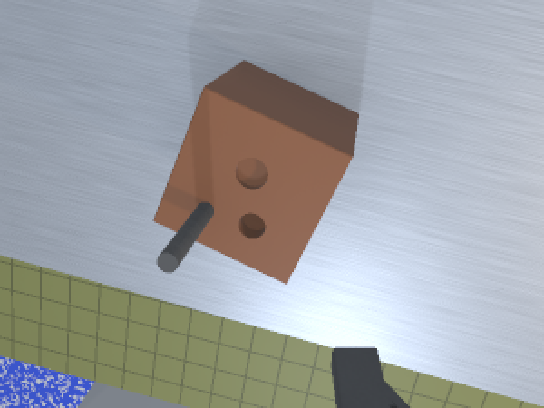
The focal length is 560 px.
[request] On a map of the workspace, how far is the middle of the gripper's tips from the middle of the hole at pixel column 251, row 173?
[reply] 0.8 cm
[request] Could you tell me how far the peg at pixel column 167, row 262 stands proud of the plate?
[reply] 4.4 cm
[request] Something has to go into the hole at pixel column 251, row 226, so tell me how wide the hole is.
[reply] 1.1 cm
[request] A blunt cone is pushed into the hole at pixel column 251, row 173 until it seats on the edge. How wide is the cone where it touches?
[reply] 1.3 cm
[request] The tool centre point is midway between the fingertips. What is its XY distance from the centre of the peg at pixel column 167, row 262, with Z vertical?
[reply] 2.0 cm
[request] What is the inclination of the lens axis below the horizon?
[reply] 65 degrees
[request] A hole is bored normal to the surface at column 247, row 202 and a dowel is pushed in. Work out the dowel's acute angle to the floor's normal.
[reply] 0 degrees
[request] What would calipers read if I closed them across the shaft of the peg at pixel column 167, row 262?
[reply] 0.7 cm
